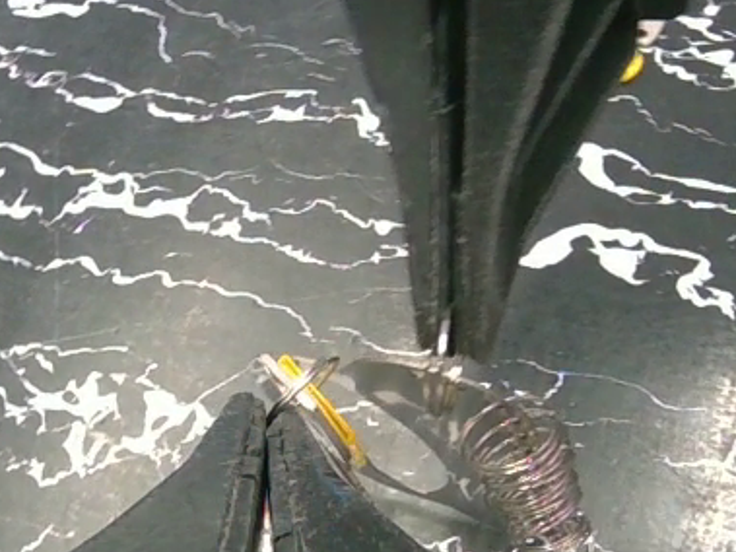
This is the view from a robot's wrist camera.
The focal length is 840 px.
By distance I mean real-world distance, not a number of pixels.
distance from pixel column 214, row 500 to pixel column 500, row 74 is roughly 84 millimetres
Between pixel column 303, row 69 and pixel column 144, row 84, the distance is 83 millimetres.
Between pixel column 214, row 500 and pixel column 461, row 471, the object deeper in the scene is pixel column 461, row 471.
